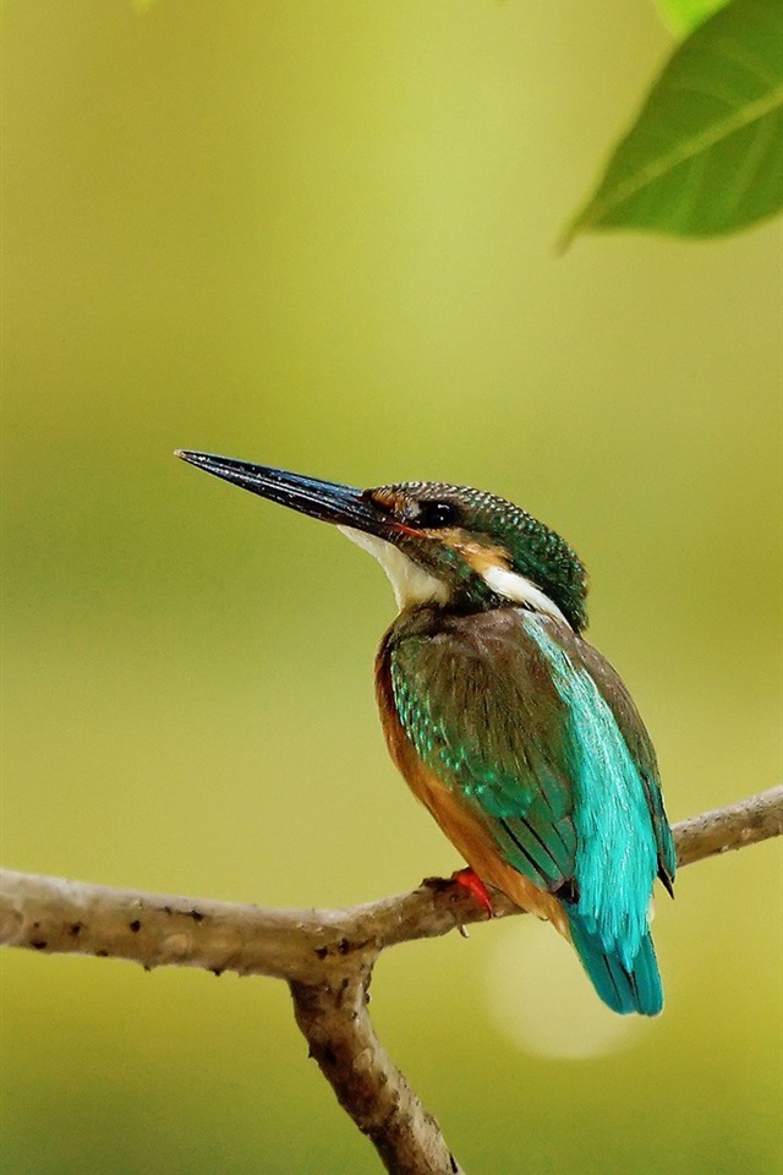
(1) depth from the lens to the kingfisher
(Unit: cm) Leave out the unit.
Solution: 35.2
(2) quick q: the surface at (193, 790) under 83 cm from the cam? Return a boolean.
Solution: true
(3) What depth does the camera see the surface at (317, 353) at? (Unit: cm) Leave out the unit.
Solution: 45.7
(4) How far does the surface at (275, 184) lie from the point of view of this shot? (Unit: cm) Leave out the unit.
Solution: 45.7
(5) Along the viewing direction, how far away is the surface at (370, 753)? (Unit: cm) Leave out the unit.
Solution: 44.4
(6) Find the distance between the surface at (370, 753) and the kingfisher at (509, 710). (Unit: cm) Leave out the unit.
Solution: 9.7
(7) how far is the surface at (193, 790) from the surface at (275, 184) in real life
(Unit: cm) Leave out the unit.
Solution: 14.6
